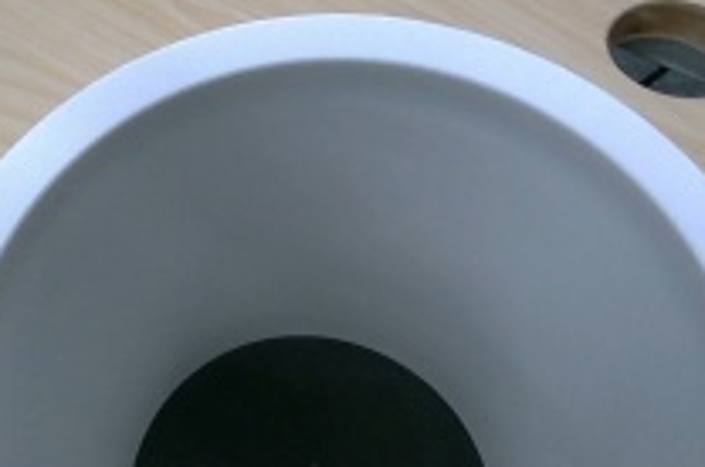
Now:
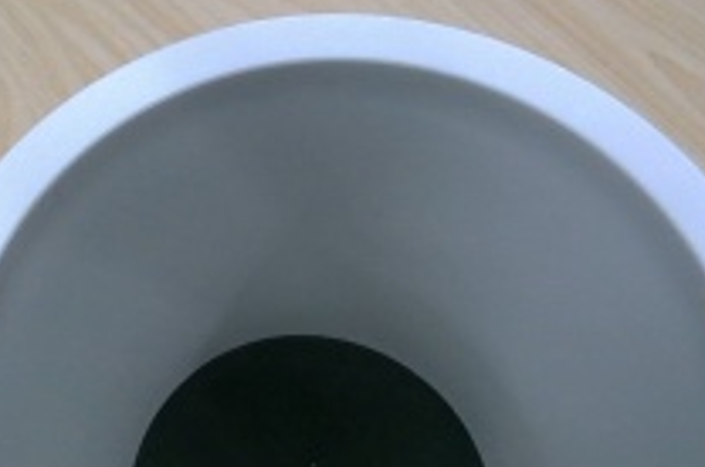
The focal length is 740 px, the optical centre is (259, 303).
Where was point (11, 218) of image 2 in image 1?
moved
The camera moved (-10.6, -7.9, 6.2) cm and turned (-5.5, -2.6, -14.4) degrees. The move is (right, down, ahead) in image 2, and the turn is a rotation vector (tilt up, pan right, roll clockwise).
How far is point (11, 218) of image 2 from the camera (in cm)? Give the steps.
Same point in image 1: it moved, so can't triangulate
Estimated depth ≈ 7.7 cm
